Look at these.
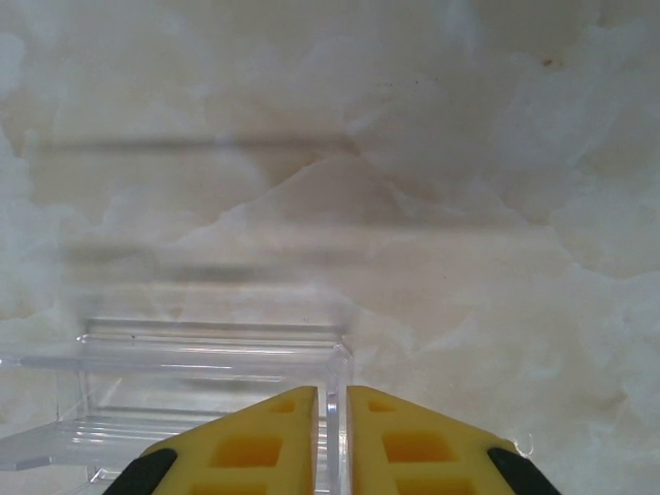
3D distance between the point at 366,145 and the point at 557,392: 0.111 metres
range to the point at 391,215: 0.139 metres
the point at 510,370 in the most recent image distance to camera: 0.145 metres
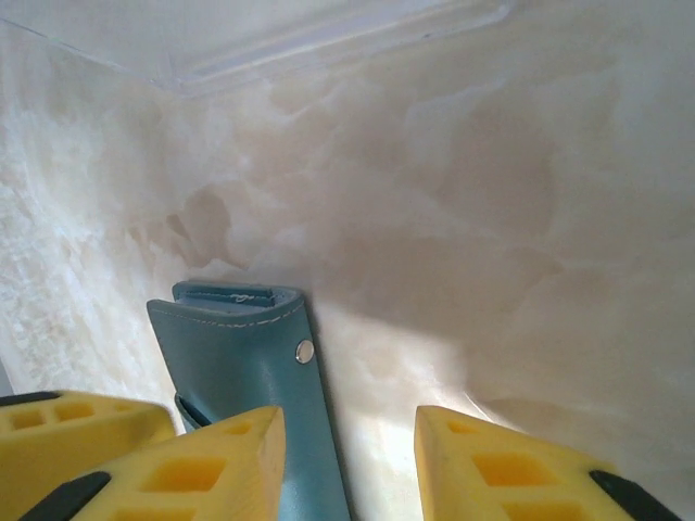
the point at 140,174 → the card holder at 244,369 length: 0.098 metres
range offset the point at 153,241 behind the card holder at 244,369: 0.062 metres
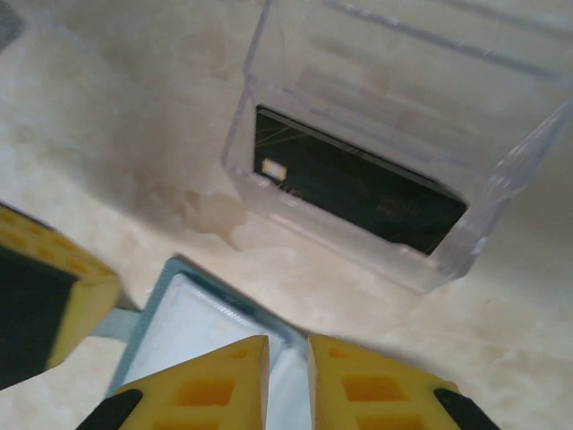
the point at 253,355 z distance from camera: 0.077 metres
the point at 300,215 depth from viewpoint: 0.183 metres
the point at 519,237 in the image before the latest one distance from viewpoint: 0.081 metres
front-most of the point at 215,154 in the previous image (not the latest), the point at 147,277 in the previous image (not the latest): The point at 215,154 in the previous image (not the latest)
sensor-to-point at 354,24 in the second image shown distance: 0.089 metres
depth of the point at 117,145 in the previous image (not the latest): 0.170 metres
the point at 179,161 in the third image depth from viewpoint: 0.201 metres
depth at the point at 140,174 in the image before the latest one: 0.165 metres
